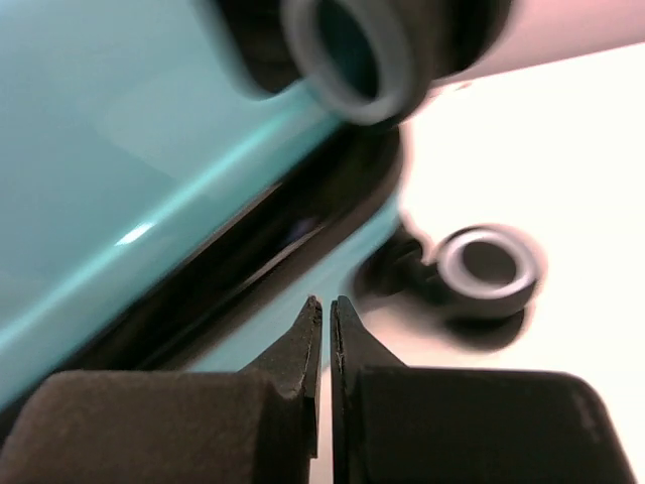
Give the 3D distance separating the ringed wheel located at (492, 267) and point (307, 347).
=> 16.0 cm.
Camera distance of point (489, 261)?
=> 22.5 cm.
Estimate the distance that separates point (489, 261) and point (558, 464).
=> 20.9 cm.
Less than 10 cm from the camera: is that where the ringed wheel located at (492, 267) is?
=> No.
